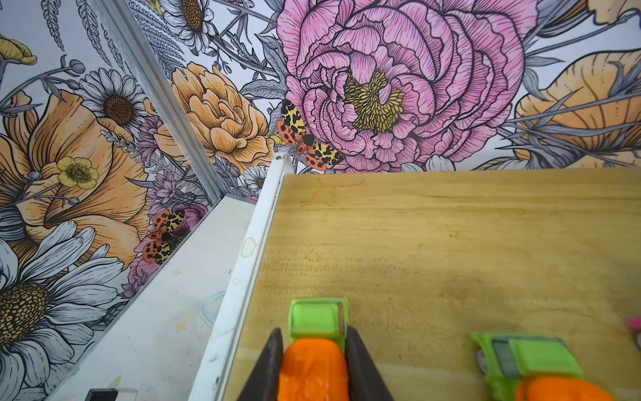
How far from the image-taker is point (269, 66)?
1.285 ft

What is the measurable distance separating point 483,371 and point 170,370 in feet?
1.72

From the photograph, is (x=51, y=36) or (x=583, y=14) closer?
(x=583, y=14)

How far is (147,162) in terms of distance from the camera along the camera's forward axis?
54.1 centimetres

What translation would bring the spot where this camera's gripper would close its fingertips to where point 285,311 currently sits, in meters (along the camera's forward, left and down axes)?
(0.039, 0.016, 0.005)

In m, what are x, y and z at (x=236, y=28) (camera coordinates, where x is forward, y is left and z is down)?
(0.369, 0.128, -0.282)

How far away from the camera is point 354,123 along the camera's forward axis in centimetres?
39.7

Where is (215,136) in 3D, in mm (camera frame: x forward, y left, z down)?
(584, 258, -182)

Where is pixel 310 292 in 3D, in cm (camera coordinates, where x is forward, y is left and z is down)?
(13.9, 0.3, 4.7)

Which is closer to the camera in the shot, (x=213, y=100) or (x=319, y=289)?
(x=319, y=289)

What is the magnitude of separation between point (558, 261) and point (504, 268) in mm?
31

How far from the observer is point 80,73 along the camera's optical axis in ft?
1.34

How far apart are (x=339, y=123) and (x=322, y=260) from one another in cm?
31.7

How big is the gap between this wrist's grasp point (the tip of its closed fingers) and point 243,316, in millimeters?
41

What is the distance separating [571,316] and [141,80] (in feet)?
2.33

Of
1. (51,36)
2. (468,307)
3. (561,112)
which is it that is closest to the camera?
(468,307)

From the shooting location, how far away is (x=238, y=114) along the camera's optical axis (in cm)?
49.8

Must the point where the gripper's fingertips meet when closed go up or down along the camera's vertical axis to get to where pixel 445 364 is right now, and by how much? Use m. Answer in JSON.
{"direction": "down", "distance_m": 0.019}

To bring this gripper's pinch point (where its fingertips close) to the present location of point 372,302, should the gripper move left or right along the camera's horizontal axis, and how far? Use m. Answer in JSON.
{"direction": "right", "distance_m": 0.035}

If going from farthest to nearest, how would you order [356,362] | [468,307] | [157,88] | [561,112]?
[157,88]
[561,112]
[468,307]
[356,362]

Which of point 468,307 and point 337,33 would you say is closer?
point 468,307

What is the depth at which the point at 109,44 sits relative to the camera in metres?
0.43

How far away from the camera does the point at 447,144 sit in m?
0.35

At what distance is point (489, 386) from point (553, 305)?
2.26 inches

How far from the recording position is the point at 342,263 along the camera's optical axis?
149 millimetres

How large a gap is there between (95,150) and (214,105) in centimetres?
24.5

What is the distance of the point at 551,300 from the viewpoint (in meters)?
0.12
